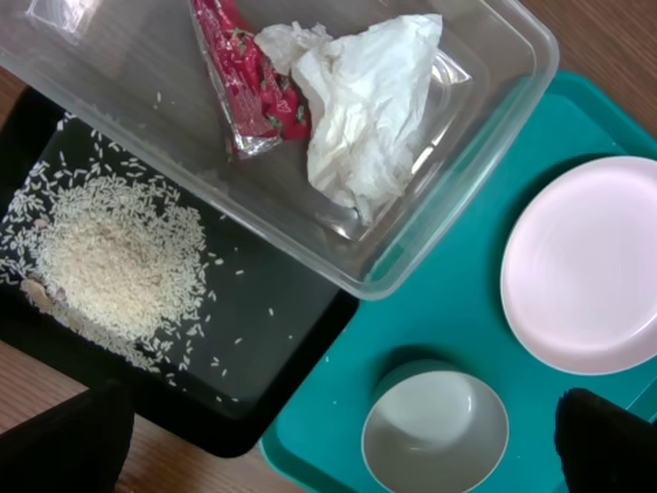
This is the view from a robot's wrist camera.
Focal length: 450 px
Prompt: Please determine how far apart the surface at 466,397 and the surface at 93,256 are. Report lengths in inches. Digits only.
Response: 13

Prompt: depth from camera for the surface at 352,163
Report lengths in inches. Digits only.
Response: 12

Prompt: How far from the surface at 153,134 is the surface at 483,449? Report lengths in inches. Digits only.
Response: 15

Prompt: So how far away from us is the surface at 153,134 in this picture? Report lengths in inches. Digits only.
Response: 13

